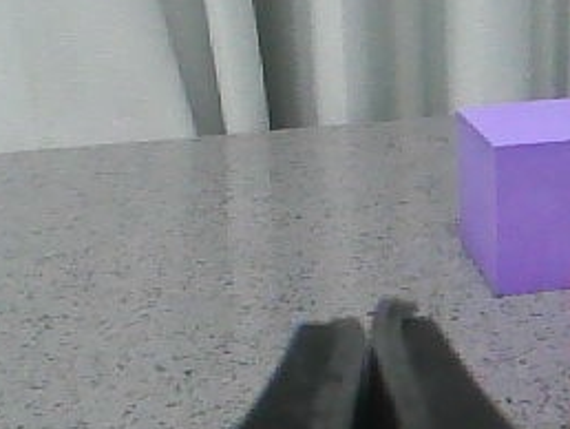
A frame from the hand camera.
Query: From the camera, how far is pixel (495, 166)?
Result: 39.3 cm
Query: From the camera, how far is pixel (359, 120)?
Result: 67.6 cm
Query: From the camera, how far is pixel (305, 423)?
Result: 9.4 cm
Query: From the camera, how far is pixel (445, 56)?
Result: 67.8 cm
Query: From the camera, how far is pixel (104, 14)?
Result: 63.9 cm
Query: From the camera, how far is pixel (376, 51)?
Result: 67.3 cm
